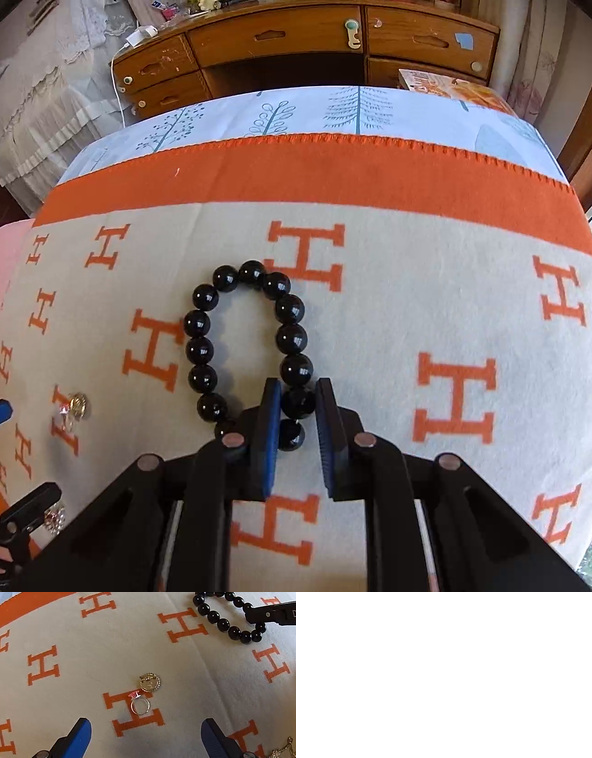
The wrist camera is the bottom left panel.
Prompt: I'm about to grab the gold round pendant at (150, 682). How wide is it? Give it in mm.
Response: Roughly 20 mm

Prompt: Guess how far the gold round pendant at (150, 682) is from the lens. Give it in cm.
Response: Roughly 16.3 cm

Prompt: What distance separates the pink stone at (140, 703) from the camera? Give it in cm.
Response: Roughly 16.0 cm

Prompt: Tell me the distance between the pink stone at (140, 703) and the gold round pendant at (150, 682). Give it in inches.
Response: Roughly 0.9 in

